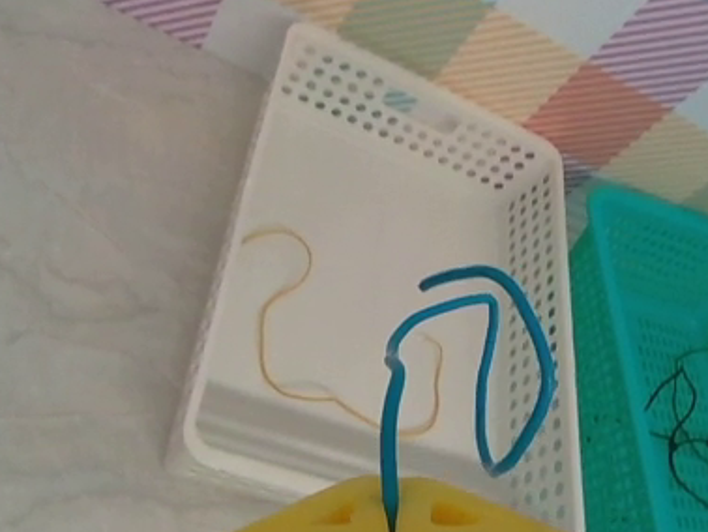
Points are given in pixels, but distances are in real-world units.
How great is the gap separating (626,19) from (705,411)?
0.37m

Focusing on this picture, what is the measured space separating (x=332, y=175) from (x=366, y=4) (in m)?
0.14

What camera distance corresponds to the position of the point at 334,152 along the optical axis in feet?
1.99

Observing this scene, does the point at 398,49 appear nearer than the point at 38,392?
No

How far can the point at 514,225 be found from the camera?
0.63 meters

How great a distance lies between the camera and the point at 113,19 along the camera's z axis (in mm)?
573

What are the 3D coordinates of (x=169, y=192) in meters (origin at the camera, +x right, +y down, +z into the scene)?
(-0.129, -0.053, 0.523)

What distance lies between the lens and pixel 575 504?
0.45 meters

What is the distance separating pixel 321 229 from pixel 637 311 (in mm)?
328

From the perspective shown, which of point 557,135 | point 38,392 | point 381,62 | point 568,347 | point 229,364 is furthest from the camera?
point 557,135

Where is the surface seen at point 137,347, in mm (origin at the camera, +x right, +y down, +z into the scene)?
(-133, 50, 462)

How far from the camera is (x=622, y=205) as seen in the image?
59.0 cm

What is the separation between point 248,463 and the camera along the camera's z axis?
1.225 ft

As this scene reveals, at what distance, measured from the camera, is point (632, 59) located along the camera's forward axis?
543 mm

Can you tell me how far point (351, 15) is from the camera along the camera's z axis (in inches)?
21.78

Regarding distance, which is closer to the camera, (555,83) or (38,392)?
(38,392)

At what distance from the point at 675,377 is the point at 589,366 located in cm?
15.1
